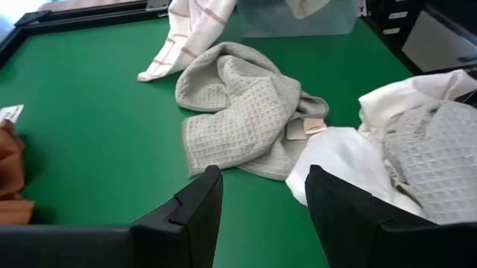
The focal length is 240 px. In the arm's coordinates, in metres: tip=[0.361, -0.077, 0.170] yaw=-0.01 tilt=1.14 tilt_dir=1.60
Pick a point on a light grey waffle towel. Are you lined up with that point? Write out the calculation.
Light grey waffle towel: at (238, 112)
Spot straight below the gripper: below the image
Gap right in the image ≈ -0.022 m
Gap up in the image ≈ 0.167 m
Image right, in the arm's axes = (cos(yaw), sin(yaw)) = (cos(-0.01), sin(-0.01)) = (1.000, -0.010)
Image up, in the arm's axes = (-sin(yaw), cos(yaw)) = (0.010, 1.000)
Move = gap right × image right + gap up × image up = -0.022 × (1.000, -0.010) + 0.167 × (0.010, 1.000) = (-0.020, 0.167) m
Goal = tip + move = (0.361, -0.077) + (-0.020, 0.167) = (0.341, 0.090) m
Distance to move = √((-0.020)² + 0.167²) = 0.168 m
Lined up (within 0.02 m)? 0.168 ≥ 0.02, so no
